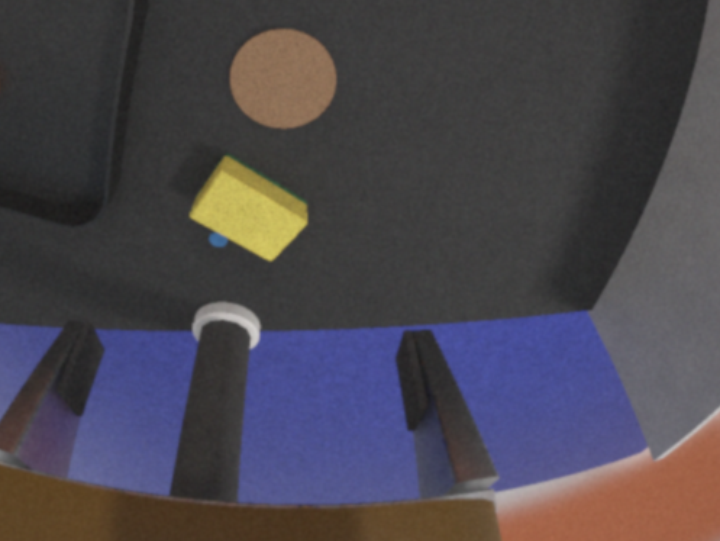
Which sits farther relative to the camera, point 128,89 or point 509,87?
point 509,87

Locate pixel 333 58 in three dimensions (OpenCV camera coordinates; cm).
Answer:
(-1.8, -17.8, 31.7)

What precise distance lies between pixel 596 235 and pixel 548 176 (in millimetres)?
140

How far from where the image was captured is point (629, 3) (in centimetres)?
28.9

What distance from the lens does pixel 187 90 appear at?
31.7 cm

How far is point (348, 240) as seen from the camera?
45.7 cm

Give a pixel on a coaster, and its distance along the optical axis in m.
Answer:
(283,79), 0.321 m

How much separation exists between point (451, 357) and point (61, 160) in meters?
1.85

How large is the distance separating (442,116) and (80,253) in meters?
0.44

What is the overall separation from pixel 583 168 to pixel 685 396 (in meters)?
0.31

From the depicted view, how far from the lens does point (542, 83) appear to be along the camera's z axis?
1.141 ft

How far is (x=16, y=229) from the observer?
38.7cm

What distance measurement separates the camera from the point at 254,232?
389mm

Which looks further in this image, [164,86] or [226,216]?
[226,216]

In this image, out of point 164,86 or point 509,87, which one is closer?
point 164,86

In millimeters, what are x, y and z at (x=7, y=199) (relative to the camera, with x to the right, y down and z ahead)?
(-387, -77, 335)

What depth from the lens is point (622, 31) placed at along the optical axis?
30.9 cm

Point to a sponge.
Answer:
(249, 208)

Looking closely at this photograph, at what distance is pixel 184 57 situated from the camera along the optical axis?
29.6 centimetres
